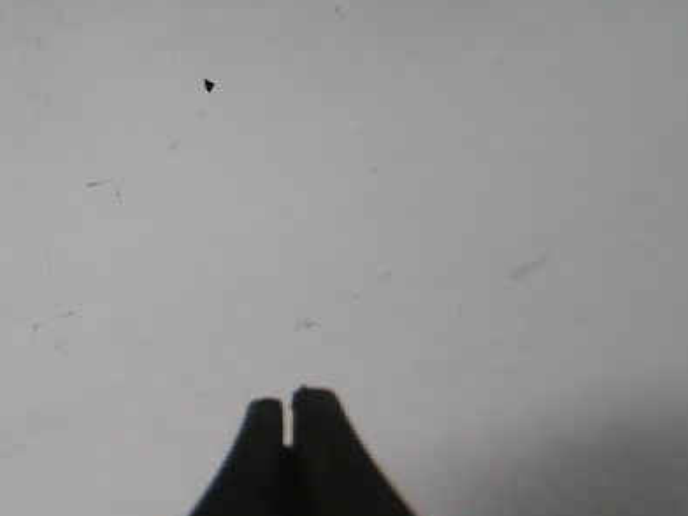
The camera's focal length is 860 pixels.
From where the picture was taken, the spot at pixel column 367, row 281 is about 31.0 cm away.
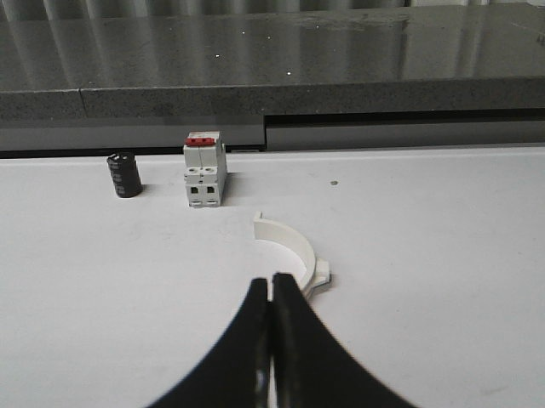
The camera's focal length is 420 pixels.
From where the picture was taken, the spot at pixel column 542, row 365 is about 27.6 cm away.
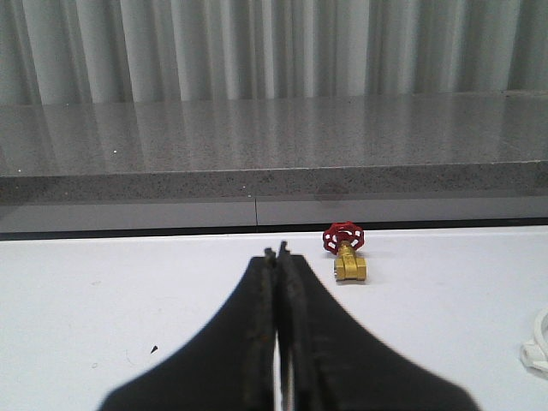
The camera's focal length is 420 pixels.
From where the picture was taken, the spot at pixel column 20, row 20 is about 110.1 cm away.
